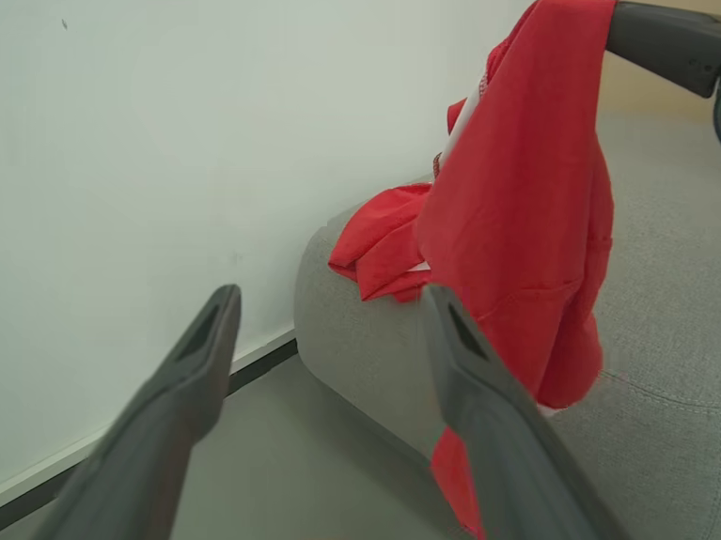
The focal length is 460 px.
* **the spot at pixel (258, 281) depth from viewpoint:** 77.2 cm
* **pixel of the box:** Not in view
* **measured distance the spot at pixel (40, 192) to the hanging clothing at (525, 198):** 51.1 cm
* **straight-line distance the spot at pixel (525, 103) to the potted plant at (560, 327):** No potted plant in this image
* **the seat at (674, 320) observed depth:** 44.5 cm
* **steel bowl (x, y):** Not visible
